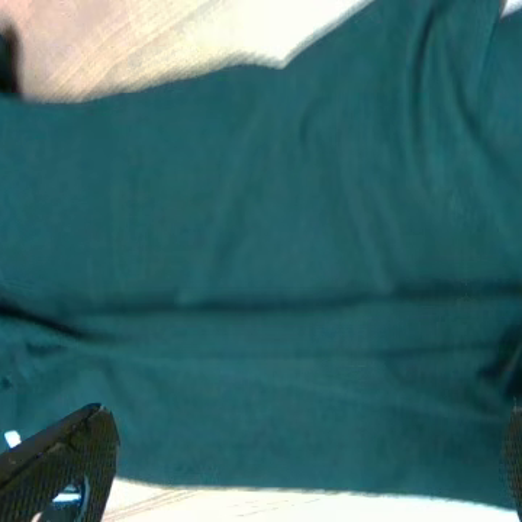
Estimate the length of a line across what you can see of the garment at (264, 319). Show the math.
Physical span: about 27.0 cm
Edges: (264, 68), (264, 486)
Span in the image = 486 - 68 = 418 px
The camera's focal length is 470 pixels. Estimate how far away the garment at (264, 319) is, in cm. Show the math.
Depth = focal length * physical span / span in the image = 470 * 27.0 / 418 = 30.4 cm
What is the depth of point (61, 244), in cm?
36.1
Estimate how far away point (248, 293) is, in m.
0.305
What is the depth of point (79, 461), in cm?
8.0
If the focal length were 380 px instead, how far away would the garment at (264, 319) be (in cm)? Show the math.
Depth = focal length * physical span / span in the image = 380 * 27.0 / 418 = 24.5 cm
